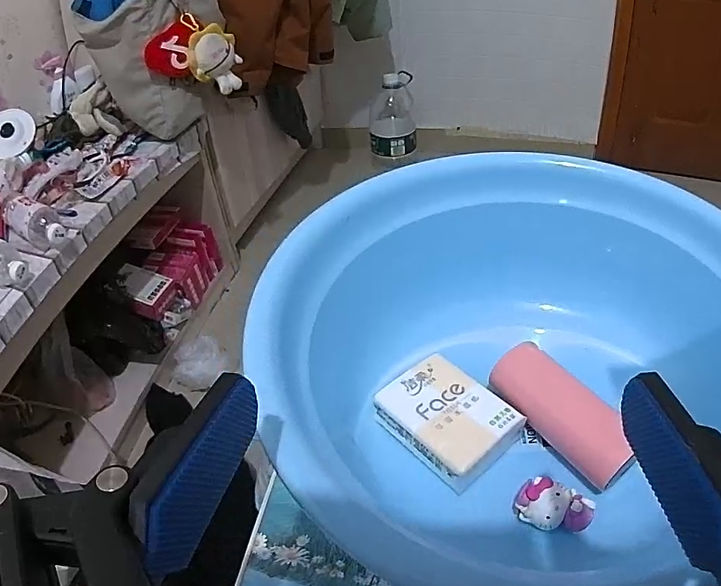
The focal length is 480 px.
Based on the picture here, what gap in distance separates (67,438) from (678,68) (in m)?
1.96

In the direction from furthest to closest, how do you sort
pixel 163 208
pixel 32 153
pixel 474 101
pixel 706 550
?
pixel 474 101, pixel 163 208, pixel 32 153, pixel 706 550

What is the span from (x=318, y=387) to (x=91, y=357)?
887mm

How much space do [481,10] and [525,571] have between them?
1.54 metres

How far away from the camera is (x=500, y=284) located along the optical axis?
0.28 meters

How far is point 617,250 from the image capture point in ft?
0.84

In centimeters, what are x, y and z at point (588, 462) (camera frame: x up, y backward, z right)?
(-8.2, -19.5, 10.2)

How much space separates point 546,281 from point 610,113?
1416 millimetres

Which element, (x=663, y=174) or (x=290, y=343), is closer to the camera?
(x=290, y=343)

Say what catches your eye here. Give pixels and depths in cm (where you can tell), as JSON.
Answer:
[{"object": "light blue basin", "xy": [363, 277], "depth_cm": 25.0}, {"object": "pink block", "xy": [561, 424], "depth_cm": 20.9}, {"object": "water bottle", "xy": [392, 122]}, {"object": "cluttered tiled shelf", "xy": [5, 311]}]

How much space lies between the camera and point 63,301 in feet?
2.21

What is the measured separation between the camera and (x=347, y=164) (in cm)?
162.7

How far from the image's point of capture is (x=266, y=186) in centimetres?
132.0

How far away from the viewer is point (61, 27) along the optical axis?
88.9cm

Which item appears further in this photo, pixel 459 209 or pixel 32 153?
pixel 32 153

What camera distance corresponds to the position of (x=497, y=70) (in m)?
1.39

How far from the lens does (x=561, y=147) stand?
1.49m

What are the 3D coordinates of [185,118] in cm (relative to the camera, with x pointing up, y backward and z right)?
(33.7, -86.9, -36.3)
